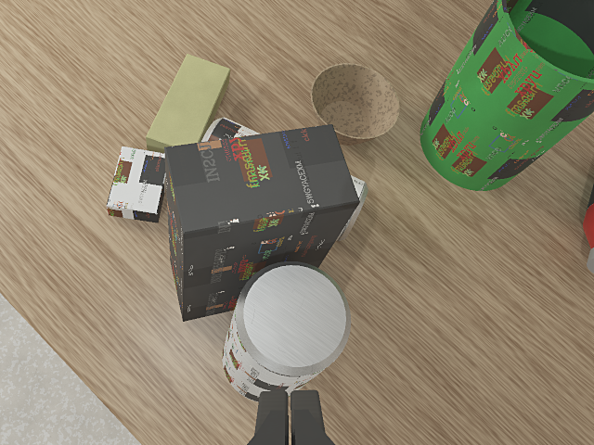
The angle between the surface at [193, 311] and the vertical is 0°.
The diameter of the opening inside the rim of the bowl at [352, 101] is 8 centimeters.
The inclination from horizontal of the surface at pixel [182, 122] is 0°.
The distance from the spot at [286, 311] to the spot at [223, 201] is 7 centimeters.
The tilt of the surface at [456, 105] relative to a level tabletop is 88°.
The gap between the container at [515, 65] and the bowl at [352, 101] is 3 centimeters.
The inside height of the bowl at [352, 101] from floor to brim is 3 centimeters.
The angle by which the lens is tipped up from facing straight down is 27°.
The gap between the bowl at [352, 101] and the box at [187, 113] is 7 centimeters.
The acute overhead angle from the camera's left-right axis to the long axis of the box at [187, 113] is 74°.
